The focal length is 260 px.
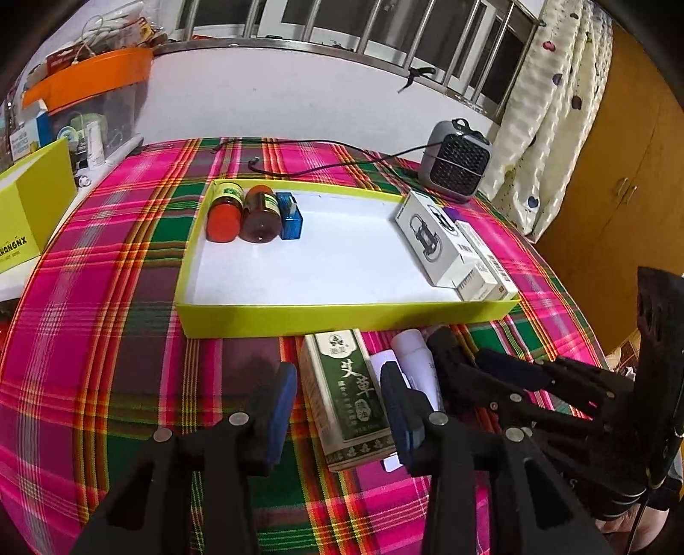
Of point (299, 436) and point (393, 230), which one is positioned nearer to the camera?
point (299, 436)

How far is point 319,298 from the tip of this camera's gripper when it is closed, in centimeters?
7.1

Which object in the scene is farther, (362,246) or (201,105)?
(201,105)

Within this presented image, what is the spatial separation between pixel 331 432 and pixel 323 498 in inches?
1.76

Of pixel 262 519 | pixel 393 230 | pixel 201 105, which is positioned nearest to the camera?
pixel 262 519

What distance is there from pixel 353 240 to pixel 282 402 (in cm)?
18.5

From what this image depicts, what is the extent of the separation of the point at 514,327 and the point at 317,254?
216 millimetres

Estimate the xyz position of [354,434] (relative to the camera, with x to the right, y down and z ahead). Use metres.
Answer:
(0.007, 0.060, 0.106)

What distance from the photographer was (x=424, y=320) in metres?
0.191

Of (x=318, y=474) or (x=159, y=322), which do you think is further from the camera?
(x=159, y=322)

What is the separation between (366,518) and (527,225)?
3.220 ft

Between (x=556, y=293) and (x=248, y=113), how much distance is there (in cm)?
73.9

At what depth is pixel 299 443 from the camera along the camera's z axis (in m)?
0.125

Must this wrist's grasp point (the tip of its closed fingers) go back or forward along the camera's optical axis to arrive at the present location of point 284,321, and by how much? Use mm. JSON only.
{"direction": "forward", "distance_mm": 20}

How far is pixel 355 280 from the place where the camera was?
21.1cm

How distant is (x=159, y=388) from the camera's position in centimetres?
12.1

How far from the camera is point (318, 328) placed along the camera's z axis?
0.166 m

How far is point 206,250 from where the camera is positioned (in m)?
0.192

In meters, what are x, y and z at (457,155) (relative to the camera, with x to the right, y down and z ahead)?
(0.197, -0.241, 0.357)

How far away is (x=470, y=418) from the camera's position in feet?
0.512

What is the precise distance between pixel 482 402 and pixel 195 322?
171mm

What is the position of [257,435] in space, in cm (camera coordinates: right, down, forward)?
(-2.6, 4.2, 7.1)

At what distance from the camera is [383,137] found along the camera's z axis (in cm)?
63.5

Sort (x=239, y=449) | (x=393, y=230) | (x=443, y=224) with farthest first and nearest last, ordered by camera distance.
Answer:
(x=393, y=230)
(x=443, y=224)
(x=239, y=449)

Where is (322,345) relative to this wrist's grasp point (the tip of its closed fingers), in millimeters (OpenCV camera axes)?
(-8, -12, 1)

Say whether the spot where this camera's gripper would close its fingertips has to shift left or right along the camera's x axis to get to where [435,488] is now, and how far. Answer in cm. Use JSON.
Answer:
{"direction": "right", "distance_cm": 2.5}

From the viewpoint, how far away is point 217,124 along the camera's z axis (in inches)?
18.70
